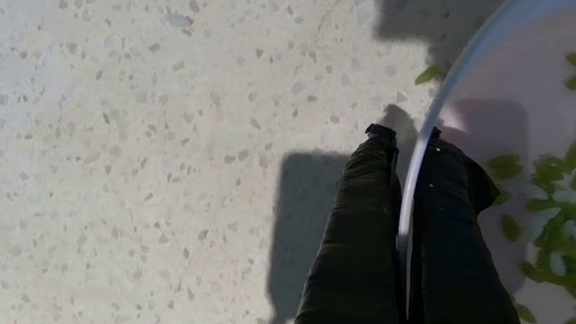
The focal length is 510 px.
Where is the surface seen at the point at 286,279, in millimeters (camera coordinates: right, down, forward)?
(0, 38, 166)

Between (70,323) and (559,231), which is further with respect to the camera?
(70,323)

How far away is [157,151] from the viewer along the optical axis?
174 millimetres

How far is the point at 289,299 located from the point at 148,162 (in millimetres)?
65

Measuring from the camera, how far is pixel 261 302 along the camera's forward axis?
6.66 inches

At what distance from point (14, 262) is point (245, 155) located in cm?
9.4

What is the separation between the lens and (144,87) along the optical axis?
17.3 cm

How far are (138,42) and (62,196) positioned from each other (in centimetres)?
5.9

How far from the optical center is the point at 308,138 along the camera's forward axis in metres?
0.161

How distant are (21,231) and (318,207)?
0.106 meters

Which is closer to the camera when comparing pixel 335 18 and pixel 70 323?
pixel 335 18

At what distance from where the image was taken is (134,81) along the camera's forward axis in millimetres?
174

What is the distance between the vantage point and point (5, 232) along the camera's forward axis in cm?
19.0

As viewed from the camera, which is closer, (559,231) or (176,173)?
(559,231)

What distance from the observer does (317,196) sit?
0.530 feet

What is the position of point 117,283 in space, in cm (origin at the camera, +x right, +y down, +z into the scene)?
(-5.8, 4.2, 18.1)

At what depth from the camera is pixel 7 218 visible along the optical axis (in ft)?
0.621

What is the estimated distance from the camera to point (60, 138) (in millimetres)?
182

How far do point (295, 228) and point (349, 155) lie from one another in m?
0.029

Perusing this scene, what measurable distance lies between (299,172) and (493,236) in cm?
6.3

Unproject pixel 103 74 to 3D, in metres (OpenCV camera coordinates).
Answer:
(-0.059, -0.028, 0.176)
